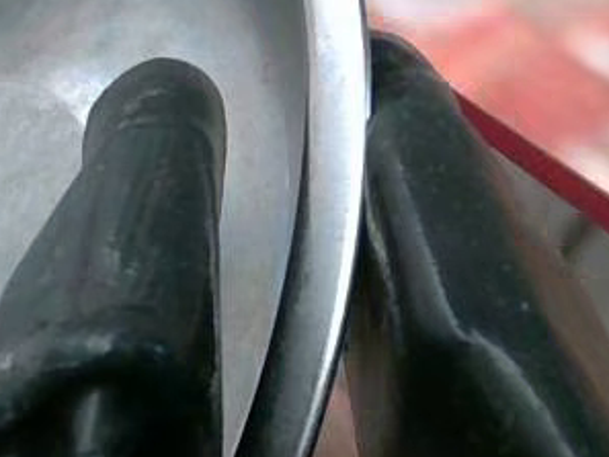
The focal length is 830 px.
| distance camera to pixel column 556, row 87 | 194 mm |
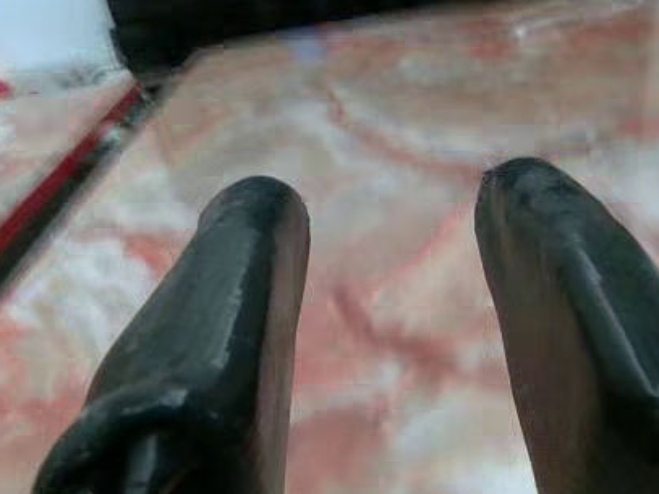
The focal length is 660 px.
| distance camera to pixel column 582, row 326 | 62 mm |
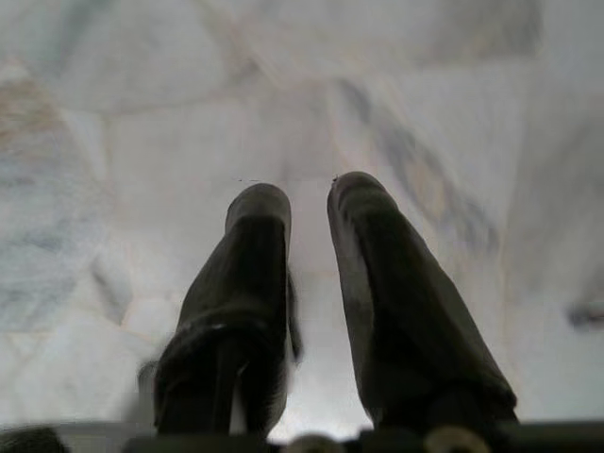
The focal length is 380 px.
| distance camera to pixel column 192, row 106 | 632 mm |
